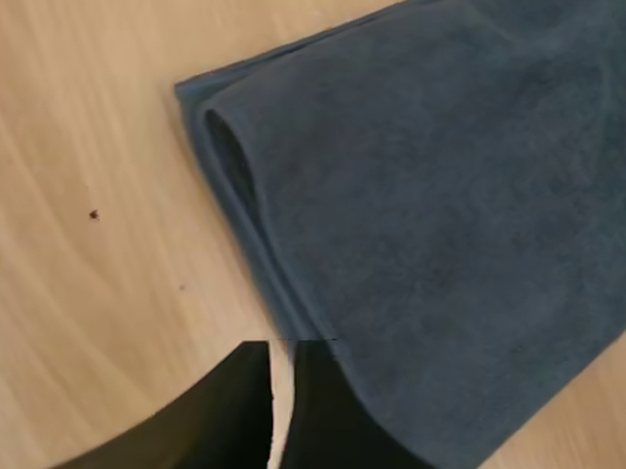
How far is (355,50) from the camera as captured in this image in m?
0.225

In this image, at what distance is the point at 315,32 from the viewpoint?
0.750 ft

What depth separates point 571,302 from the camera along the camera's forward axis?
25.8 centimetres

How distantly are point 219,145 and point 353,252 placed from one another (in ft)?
0.220

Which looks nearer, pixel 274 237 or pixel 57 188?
pixel 57 188

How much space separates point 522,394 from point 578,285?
6.4 cm

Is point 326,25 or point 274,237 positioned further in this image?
point 326,25

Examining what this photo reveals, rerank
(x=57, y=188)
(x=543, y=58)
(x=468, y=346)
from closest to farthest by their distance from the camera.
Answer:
(x=57, y=188) → (x=468, y=346) → (x=543, y=58)

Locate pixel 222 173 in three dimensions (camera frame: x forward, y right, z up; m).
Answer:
(0.199, -0.033, 0.022)

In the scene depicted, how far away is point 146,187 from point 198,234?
25 mm

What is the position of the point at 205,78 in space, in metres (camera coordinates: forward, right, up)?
(0.203, -0.040, 0.059)

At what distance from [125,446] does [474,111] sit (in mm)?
217

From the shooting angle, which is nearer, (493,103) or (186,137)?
(186,137)

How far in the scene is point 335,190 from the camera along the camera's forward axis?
0.218 metres

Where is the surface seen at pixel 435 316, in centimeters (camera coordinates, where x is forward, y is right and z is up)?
(22.7, 5.2, -3.5)

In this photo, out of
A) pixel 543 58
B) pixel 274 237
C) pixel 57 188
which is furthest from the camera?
pixel 543 58

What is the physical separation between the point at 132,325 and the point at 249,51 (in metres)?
0.114

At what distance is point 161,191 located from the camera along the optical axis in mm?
197

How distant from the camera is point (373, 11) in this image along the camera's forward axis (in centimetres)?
24.1

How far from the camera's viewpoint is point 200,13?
0.691ft

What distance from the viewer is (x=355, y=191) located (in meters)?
0.221

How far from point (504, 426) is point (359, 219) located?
114 millimetres

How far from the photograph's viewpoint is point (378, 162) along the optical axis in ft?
0.737
